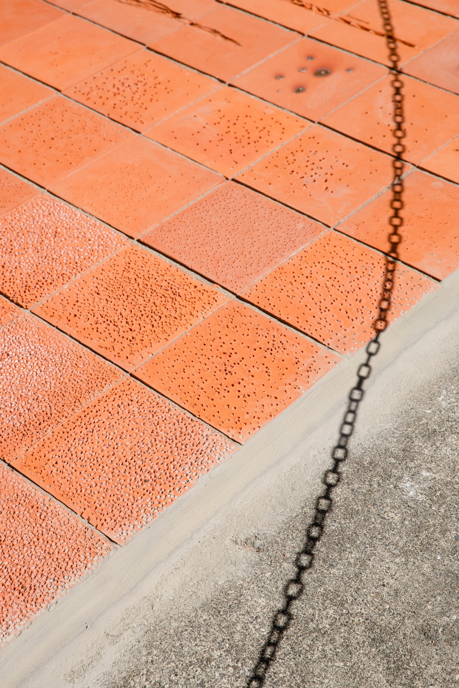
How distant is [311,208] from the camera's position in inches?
192

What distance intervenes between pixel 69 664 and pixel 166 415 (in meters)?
1.35

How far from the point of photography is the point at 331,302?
4.30m

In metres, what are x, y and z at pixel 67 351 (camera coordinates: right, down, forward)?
(-0.99, 0.05, 4.19)

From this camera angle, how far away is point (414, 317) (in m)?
4.22

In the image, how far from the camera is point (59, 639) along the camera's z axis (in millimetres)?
3057

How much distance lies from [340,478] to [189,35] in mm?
4759

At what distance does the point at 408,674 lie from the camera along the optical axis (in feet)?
9.45

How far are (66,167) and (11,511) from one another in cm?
293

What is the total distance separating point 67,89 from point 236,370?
3.47m

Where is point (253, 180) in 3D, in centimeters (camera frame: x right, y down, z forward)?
(18, -123, 513)

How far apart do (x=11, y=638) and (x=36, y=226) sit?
2912 mm

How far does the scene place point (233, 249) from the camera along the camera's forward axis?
4680 mm

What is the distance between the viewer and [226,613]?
309 cm

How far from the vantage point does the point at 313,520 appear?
3389mm

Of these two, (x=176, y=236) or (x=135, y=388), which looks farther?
(x=176, y=236)

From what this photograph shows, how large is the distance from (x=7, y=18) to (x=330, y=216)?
4367 millimetres

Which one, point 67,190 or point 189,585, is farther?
point 67,190

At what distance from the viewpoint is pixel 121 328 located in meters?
4.30

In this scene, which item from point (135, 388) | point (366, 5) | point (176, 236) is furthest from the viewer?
point (366, 5)

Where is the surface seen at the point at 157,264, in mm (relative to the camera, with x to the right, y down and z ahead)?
(-487, -537, 4629)

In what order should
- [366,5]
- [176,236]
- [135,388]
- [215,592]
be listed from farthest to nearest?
[366,5] → [176,236] → [135,388] → [215,592]

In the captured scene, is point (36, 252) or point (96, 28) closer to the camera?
point (36, 252)
